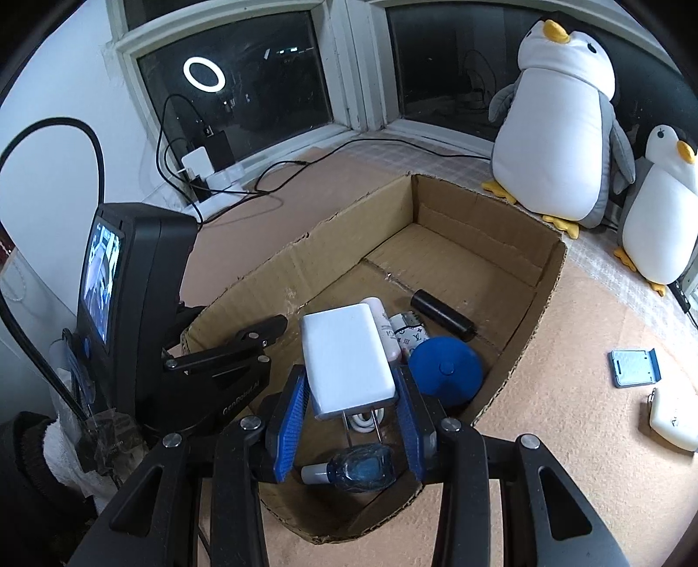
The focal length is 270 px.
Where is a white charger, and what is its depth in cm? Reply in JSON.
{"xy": [347, 358], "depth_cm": 11.1}
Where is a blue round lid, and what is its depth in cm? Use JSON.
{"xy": [445, 367], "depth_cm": 15.6}
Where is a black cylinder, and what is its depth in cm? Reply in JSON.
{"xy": [443, 315], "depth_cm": 19.1}
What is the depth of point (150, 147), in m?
0.281
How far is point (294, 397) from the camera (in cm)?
9.3
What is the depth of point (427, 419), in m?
0.079
